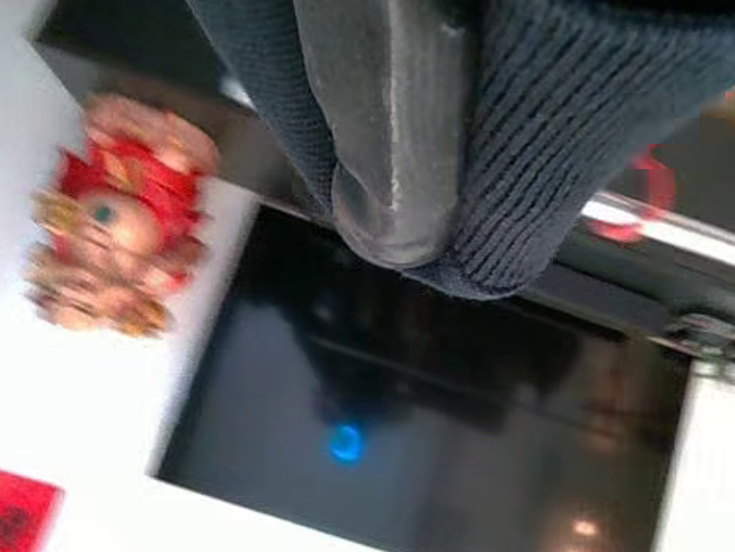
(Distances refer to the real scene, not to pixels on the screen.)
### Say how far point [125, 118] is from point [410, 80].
47.5 in

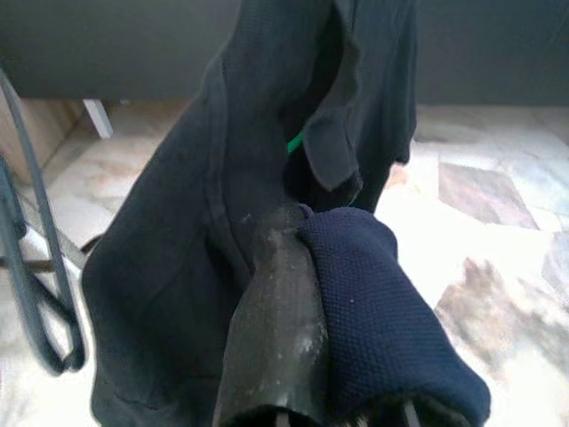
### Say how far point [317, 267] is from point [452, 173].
50.0 in

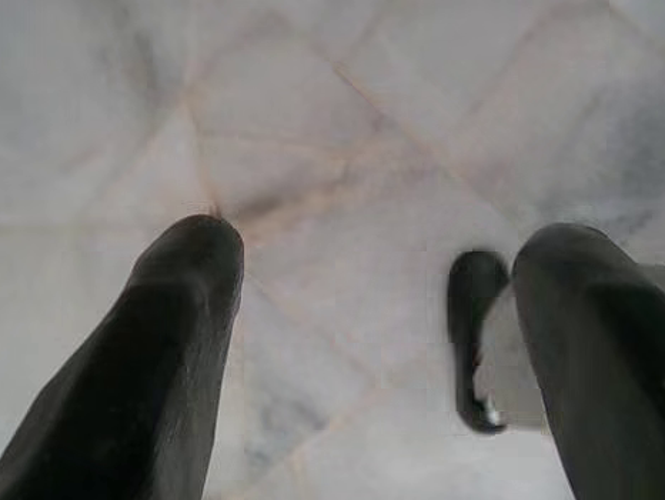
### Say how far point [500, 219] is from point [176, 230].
21.5 in

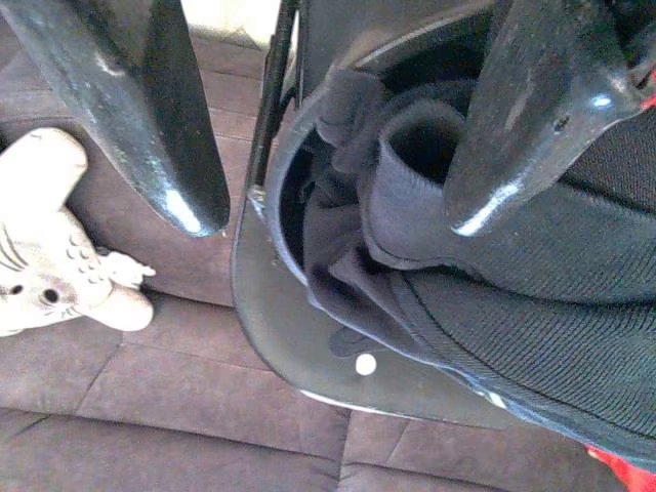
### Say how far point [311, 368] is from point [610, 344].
13.1 in

